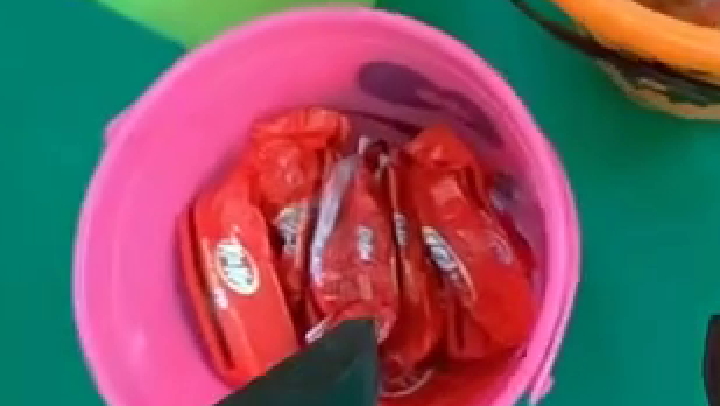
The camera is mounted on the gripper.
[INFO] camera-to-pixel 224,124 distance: 0.270 m
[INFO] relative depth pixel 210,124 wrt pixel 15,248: -0.131 m
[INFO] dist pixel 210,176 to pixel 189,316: 0.049 m
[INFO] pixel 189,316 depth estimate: 0.277 m
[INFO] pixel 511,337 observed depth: 0.262 m
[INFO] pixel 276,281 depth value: 0.267 m
